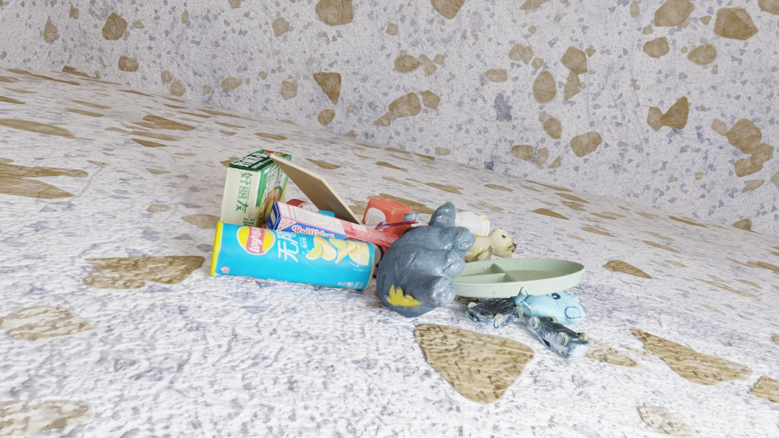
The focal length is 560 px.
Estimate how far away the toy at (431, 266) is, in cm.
75.3
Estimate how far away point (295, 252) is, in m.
0.717
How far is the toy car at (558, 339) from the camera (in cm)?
73.7
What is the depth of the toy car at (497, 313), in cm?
76.5
